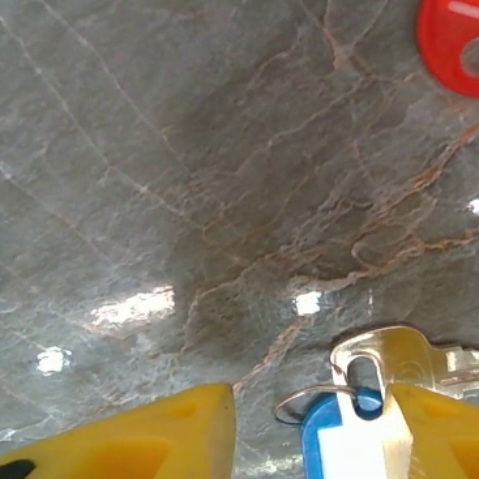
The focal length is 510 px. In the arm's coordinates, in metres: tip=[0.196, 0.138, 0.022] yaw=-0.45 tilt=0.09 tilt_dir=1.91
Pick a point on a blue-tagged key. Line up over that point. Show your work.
Blue-tagged key: at (342, 450)
Spot straight below the gripper: (313, 368)
Gap right in the image ≈ 0.006 m
Gap up in the image ≈ -0.020 m
Image right, in the arm's axes = (cos(yaw), sin(yaw)) = (cos(-0.45), sin(-0.45)) = (0.900, -0.435)
Image up, in the arm's axes = (-sin(yaw), cos(yaw)) = (0.435, 0.900)
Move = gap right × image right + gap up × image up = 0.006 × (0.900, -0.435) + (-0.020) × (0.435, 0.900) = (-0.003, -0.021) m
Target = tip + move = (0.196, 0.138) + (-0.003, -0.021) = (0.193, 0.117) m
Length of the move = √((-0.003)² + (-0.021)²) = 0.021 m
Lined up to begin with (within 0.02 m)? 0.021 ≥ 0.02, so no
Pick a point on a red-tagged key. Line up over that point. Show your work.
Red-tagged key: at (469, 11)
Spot straight below the gripper: (313, 368)
Gap right in the image ≈ 0.023 m
Gap up in the image ≈ 0.067 m
Image right, in the arm's axes = (cos(yaw), sin(yaw)) = (cos(-0.45), sin(-0.45)) = (0.900, -0.435)
Image up, in the arm's axes = (-sin(yaw), cos(yaw)) = (0.435, 0.900)
Move = gap right × image right + gap up × image up = 0.023 × (0.900, -0.435) + 0.067 × (0.435, 0.900) = (0.050, 0.050) m
Target = tip + move = (0.196, 0.138) + (0.050, 0.050) = (0.246, 0.188) m
Length of the move = √(0.050² + 0.050²) = 0.071 m
Lined up to begin with (within 0.02 m)? 0.071 ≥ 0.02, so no
